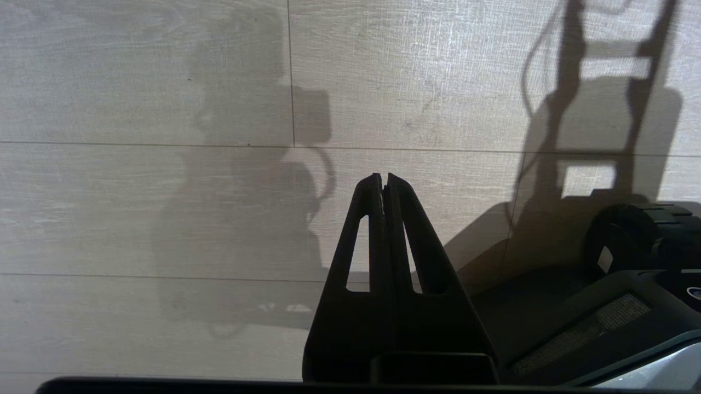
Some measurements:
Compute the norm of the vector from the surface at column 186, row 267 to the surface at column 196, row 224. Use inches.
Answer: 2.9 inches
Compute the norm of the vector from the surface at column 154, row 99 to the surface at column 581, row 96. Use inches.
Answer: 19.5 inches
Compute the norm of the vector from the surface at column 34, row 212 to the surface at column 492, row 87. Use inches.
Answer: 24.1 inches
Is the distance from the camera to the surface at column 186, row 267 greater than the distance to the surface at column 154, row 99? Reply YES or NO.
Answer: YES
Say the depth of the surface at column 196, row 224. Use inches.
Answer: 18.8 inches
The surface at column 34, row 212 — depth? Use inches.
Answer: 18.7 inches
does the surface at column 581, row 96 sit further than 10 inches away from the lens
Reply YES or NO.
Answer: YES
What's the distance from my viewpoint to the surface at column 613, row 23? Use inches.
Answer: 14.9 inches
